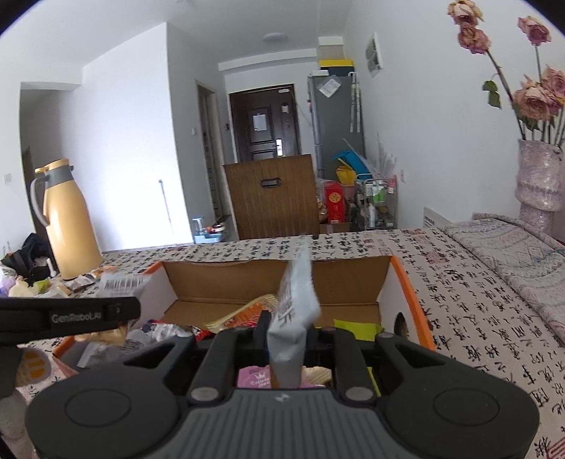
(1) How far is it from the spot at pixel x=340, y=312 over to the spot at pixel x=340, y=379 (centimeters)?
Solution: about 26.2 cm
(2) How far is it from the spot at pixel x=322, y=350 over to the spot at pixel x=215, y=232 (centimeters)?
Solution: about 282.0 cm
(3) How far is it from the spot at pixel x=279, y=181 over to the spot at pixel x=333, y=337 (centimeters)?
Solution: about 105.9 cm
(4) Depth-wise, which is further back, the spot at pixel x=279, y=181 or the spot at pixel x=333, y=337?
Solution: the spot at pixel x=279, y=181
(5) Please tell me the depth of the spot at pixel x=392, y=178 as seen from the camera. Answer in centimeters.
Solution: about 178.1 cm
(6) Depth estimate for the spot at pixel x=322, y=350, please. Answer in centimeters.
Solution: about 9.0 cm
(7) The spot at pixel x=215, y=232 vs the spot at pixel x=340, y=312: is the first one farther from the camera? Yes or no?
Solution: yes
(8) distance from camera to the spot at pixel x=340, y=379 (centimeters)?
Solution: about 6.3 cm
